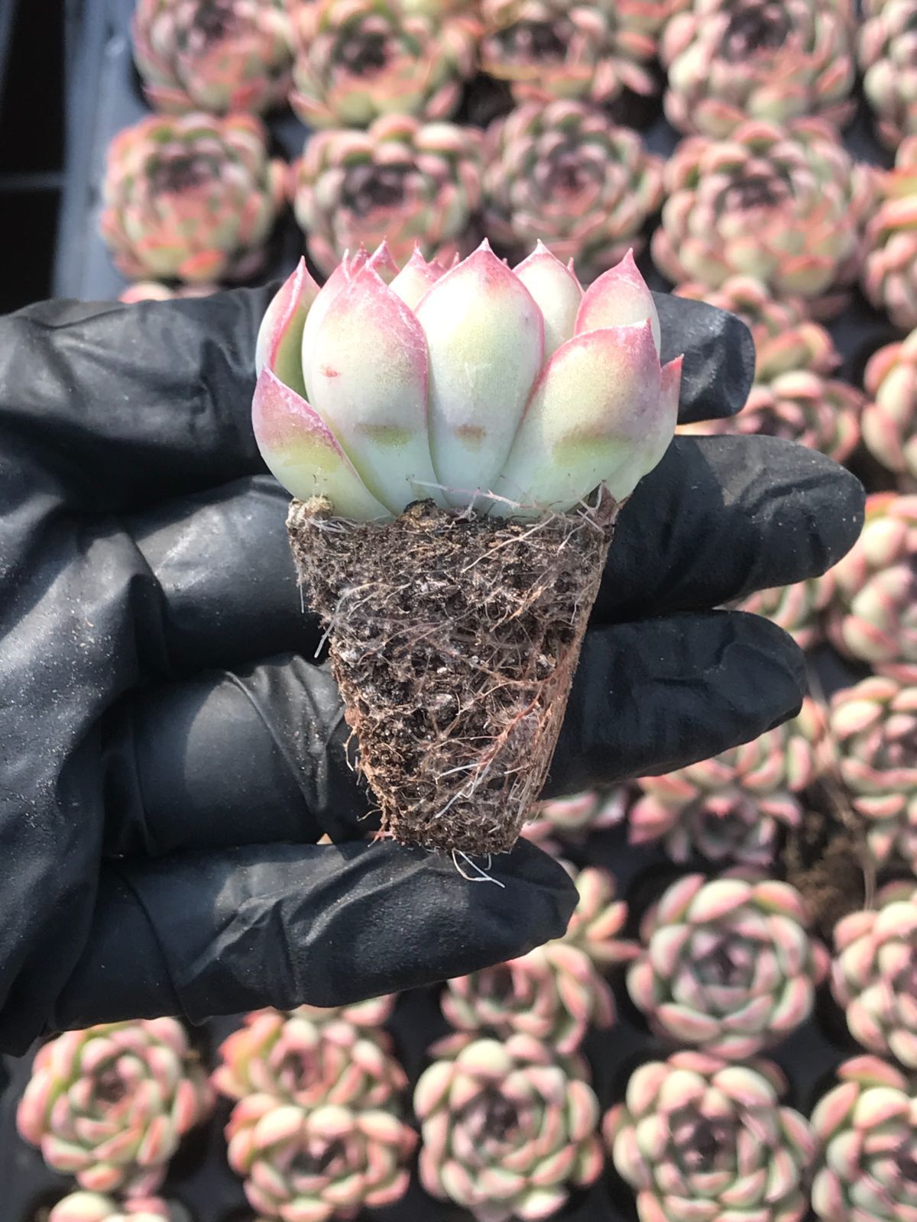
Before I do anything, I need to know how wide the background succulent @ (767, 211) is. ~4.2 cm
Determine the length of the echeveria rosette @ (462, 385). ~5.5 cm
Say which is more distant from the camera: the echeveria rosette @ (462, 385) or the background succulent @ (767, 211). The background succulent
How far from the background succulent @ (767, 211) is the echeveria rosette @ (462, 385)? ~14.5 cm
